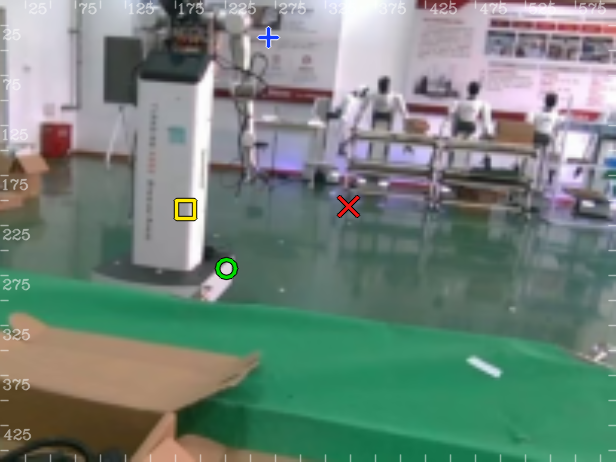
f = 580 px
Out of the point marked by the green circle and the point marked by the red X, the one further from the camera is the point marked by the red X.
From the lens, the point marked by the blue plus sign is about 6.46 meters away.
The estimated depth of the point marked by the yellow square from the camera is 2.55 meters.
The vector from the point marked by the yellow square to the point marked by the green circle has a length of 0.44 meters.
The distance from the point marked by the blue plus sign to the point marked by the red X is 2.22 meters.
